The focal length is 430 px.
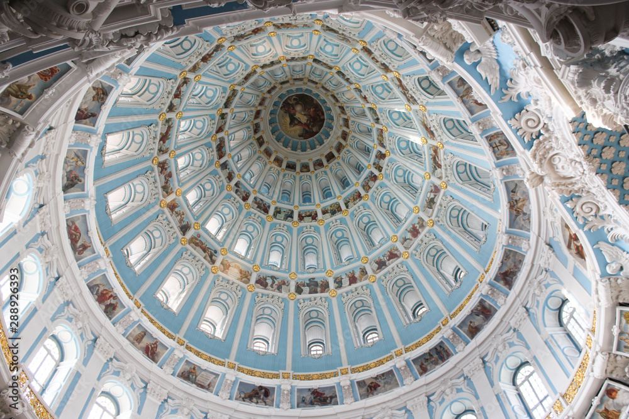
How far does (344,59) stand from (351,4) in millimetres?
18165

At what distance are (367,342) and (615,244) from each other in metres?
15.6

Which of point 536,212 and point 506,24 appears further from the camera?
point 536,212

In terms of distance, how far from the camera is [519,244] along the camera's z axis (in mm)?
18562

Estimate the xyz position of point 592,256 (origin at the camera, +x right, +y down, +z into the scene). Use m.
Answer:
(8.04, 1.37, 12.51)

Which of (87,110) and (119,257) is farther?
(119,257)

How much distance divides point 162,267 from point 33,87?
15749mm

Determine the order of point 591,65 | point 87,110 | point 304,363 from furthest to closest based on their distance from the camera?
point 304,363, point 87,110, point 591,65

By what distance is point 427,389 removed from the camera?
20.6 metres

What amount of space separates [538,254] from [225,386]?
52.1 ft

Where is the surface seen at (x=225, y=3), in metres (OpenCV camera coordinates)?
(-1.75, -4.05, 8.48)

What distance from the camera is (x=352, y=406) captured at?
69.8 feet

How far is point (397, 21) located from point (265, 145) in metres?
23.2

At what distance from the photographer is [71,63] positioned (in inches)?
355

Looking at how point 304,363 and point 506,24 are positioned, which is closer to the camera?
point 506,24

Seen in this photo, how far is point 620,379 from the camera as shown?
13008mm

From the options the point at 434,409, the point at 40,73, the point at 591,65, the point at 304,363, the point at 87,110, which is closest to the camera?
the point at 591,65

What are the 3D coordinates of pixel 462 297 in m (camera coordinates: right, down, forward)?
(7.72, 4.59, 22.50)

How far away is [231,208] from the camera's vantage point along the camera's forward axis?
30.2m

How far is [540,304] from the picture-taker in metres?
17.8

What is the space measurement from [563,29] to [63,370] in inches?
749

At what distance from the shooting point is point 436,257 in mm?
25672

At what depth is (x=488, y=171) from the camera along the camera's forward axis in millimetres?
20422
